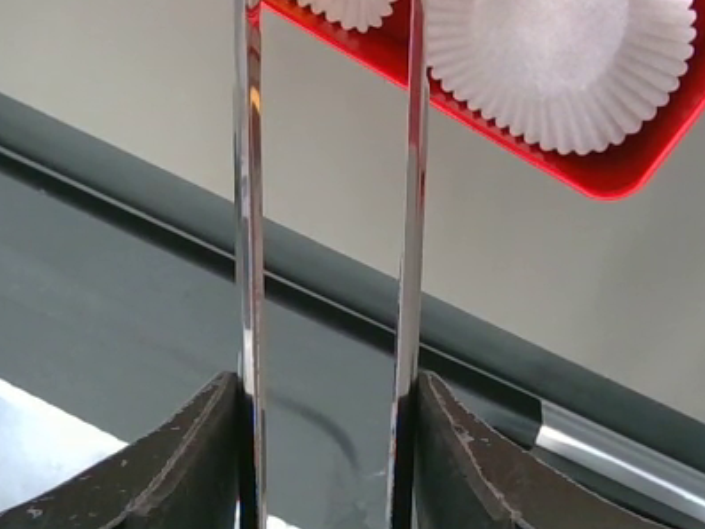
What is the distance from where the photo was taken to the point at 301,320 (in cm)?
30.6

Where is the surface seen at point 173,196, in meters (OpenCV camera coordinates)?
(-0.080, -0.030, 0.311)

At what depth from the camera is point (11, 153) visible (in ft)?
1.070

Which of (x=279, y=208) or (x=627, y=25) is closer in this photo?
(x=627, y=25)

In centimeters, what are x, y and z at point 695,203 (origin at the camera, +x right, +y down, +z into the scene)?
(12.0, -2.1, 24.5)

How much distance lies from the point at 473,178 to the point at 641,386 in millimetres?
108

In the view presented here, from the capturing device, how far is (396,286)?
0.293m

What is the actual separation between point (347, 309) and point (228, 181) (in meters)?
0.075

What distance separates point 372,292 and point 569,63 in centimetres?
12.1

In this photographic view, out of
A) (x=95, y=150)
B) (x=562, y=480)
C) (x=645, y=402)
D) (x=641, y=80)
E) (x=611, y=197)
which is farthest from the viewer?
(x=95, y=150)

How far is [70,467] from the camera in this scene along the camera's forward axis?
379mm

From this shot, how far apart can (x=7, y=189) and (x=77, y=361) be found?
9.0cm

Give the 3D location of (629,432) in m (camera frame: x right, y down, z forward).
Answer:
(0.118, 0.071, 0.294)

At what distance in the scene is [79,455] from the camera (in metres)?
0.372

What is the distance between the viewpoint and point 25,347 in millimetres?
353

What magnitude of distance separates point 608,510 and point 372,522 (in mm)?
273

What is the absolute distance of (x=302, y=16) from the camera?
0.211 meters

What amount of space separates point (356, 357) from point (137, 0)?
171mm

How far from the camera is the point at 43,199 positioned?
12.62 inches

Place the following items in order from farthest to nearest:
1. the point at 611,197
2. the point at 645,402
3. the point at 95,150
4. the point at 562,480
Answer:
the point at 95,150
the point at 645,402
the point at 611,197
the point at 562,480

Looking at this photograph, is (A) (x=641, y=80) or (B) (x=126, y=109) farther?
(B) (x=126, y=109)

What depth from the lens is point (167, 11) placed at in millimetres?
273

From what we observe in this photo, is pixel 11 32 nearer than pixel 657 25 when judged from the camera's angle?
No
